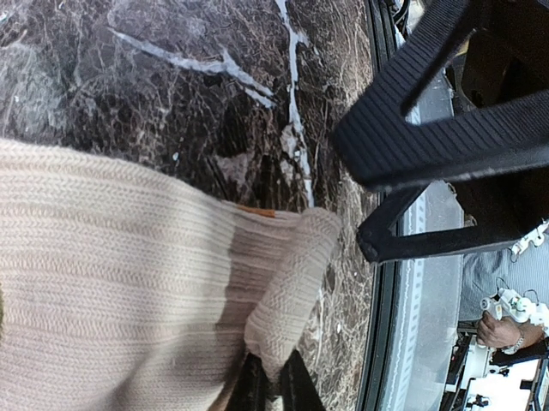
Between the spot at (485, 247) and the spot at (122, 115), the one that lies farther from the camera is the spot at (485, 247).
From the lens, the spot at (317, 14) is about 6 inches away.
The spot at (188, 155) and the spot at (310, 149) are 3 inches apart.
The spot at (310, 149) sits 5 inches from the camera.
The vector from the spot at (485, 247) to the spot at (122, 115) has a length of 6 inches.
